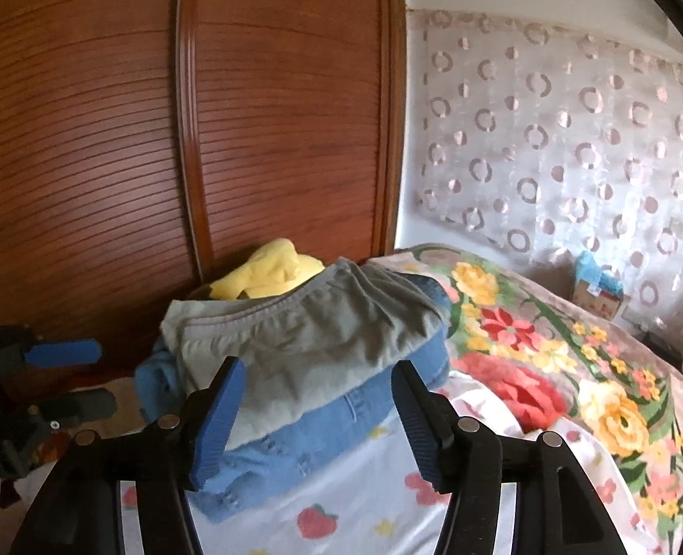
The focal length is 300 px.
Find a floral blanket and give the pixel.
(547, 352)
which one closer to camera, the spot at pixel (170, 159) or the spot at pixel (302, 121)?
The spot at pixel (170, 159)
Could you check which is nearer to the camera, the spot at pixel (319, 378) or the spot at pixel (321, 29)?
The spot at pixel (319, 378)
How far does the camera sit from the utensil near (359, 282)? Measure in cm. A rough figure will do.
Not in view
